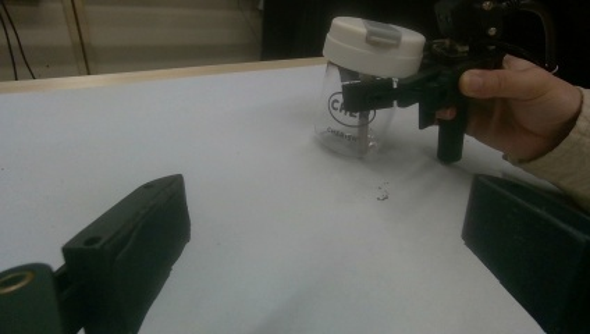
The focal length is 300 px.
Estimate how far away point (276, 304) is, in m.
0.156
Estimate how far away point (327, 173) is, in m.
0.269
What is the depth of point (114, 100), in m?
0.321
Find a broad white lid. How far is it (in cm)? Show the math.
Pixel: (375, 46)
Opposite edges: (326, 39), (422, 58)
Apparent span = sqrt((422 - 326)**2 + (58 - 39)**2) = 98 px
Real span ~ 7.7 cm
Depth = focal length * real span / apparent span = 300 * 7.7 / 98 = 23.6 cm
